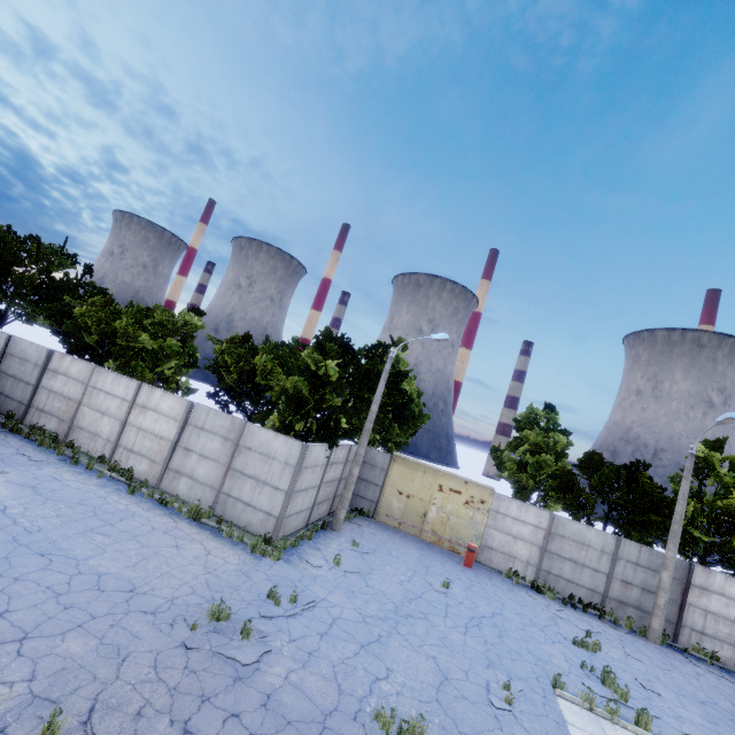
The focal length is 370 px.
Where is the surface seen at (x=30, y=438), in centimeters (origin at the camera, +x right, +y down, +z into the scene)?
(-1447, 303, 1577)

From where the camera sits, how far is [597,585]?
58.4 ft

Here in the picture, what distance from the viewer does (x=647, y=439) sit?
76.4 metres

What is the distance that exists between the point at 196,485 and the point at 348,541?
6823mm

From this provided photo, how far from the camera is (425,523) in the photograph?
20266 millimetres

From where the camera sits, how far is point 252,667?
290 inches

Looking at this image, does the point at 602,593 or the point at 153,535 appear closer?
the point at 153,535

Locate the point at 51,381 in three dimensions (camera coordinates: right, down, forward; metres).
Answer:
(-14.97, 0.68, 17.39)

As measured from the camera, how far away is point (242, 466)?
46.6 feet

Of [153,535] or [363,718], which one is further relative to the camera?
[153,535]

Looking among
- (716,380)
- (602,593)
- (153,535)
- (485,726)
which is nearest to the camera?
(485,726)

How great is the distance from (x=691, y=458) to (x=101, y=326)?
98.6ft

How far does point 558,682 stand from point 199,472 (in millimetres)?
13560

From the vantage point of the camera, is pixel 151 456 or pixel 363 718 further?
pixel 151 456

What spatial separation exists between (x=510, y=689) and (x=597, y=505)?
81.4 m

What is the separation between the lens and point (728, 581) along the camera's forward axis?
1670 cm

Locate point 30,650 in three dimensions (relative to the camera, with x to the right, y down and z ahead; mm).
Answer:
(-5650, 4745, 6160)

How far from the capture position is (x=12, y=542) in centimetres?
872

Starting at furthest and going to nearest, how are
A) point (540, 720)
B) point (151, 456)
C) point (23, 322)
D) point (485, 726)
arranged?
1. point (23, 322)
2. point (151, 456)
3. point (540, 720)
4. point (485, 726)

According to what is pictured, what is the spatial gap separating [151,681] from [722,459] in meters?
28.4

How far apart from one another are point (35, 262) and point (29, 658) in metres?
27.0

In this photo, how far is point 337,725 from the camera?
668cm

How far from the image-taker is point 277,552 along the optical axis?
12.1m
